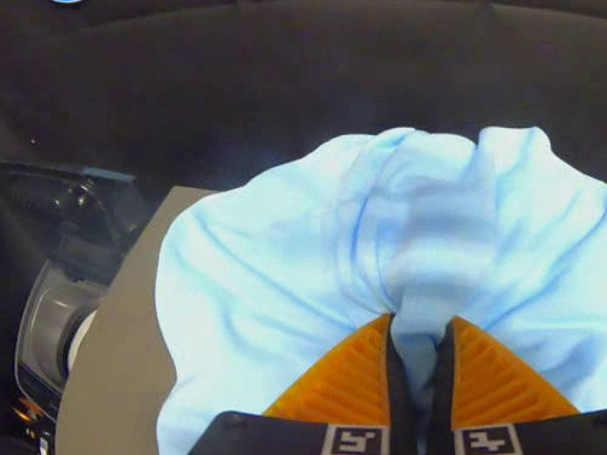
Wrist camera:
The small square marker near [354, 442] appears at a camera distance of 75mm.
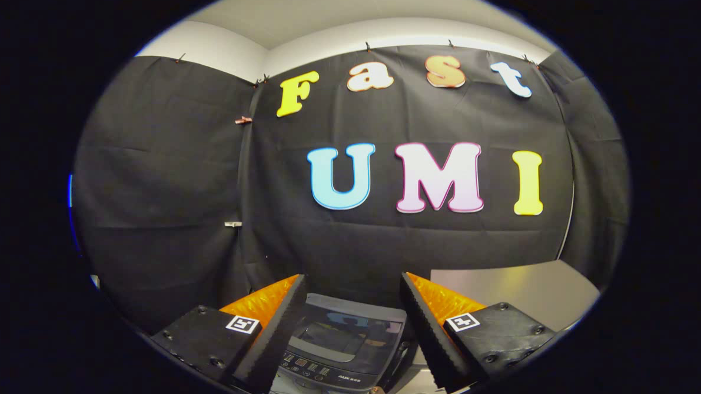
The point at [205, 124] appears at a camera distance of 780mm.
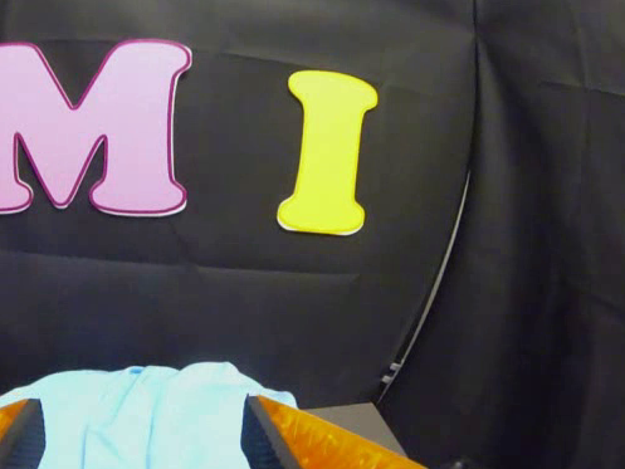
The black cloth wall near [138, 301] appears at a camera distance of 605mm.
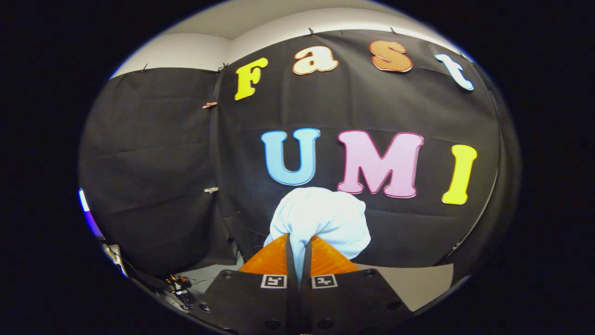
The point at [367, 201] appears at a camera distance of 605mm.
